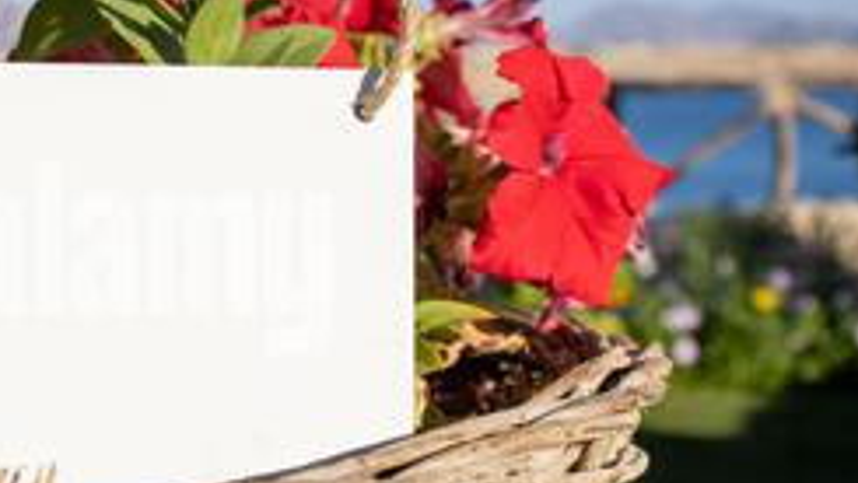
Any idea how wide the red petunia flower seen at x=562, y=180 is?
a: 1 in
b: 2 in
b
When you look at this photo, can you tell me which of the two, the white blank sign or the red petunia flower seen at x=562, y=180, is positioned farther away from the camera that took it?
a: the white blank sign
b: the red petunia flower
b
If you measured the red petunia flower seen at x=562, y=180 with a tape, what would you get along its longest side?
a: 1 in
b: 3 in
b
